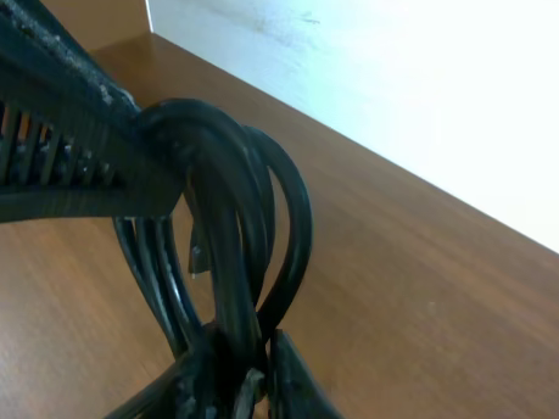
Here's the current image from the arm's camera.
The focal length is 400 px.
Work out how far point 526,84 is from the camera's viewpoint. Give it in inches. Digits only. 18.9
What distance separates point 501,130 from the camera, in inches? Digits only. 20.7
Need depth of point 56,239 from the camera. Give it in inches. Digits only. 20.0
